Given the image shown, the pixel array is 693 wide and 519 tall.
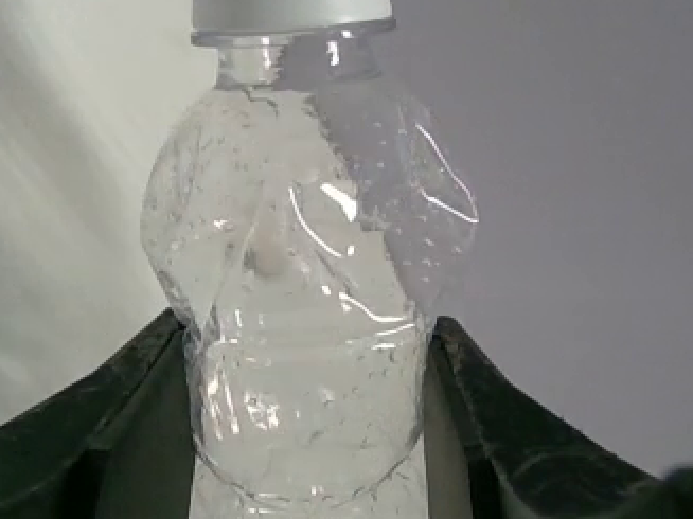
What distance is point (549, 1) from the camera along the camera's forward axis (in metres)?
0.213

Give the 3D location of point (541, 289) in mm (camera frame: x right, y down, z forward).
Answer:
(69, 10, 295)

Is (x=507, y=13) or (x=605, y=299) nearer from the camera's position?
(x=507, y=13)

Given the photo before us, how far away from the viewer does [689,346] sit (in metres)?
0.284

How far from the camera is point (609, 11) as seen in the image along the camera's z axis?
0.684 ft

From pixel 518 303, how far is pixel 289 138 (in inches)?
7.72

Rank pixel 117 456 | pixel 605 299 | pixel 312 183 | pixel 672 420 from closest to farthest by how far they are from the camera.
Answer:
pixel 117 456, pixel 312 183, pixel 605 299, pixel 672 420

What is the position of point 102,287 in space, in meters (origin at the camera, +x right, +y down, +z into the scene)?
(-0.058, 0.006, 0.197)

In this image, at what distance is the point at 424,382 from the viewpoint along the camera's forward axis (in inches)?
5.33

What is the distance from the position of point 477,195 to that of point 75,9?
14.2cm

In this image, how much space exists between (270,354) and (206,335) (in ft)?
0.047

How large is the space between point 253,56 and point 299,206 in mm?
24

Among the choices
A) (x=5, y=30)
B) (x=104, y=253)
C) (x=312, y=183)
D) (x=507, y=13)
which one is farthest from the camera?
(x=507, y=13)

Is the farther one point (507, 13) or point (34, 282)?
point (507, 13)

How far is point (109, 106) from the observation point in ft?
0.640

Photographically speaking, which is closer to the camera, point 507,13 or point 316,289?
point 316,289

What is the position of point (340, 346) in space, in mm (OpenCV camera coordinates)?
(-1, 13, 130)

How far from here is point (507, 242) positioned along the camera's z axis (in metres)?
0.285

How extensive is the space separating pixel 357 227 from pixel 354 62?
25 mm

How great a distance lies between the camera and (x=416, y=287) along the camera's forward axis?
0.443ft

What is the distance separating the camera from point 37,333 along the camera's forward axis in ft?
0.600

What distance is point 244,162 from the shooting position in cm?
12.7
